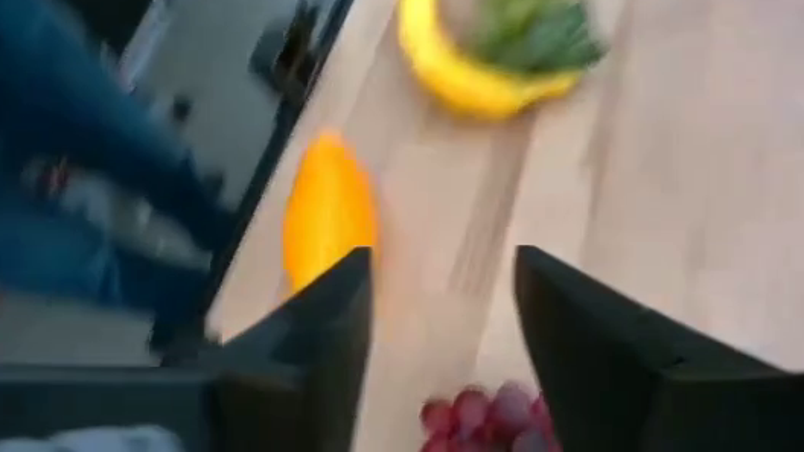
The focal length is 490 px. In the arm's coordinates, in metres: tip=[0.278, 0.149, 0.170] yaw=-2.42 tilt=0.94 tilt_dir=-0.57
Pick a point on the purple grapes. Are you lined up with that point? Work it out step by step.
Purple grapes: pixel (477, 414)
Going straight down, the gripper lands at: (537, 379)
Error right in the picture ≈ -0.026 m
Error up in the picture ≈ -0.018 m
Picture right, in the arm's axes = (cos(yaw), sin(yaw)) = (cos(-2.42), sin(-2.42)) = (-0.751, -0.661)
Picture up, in the arm's axes = (-sin(yaw), cos(yaw)) = (0.661, -0.751)
Move = error right · picture right + error up · picture up = -0.026 · (-0.751, -0.661) + (-0.018) · (0.661, -0.751) = (0.008, 0.031) m
Target = tip + move = (0.278, 0.149) + (0.008, 0.031) = (0.286, 0.180) m
Length of the move = √(0.008² + 0.031²) = 0.032 m
Lined up (within 0.02 m)? 0.032 ≥ 0.02, so no
